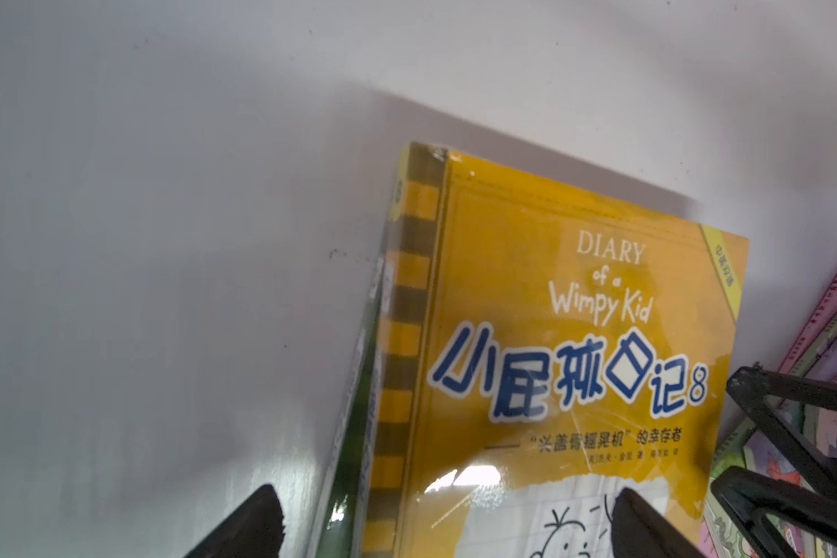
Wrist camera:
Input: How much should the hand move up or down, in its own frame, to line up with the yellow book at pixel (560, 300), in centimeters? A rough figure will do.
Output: 3 up
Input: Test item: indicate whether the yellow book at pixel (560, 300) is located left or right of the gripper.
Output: right
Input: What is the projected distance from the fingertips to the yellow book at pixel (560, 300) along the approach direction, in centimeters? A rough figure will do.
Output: 4
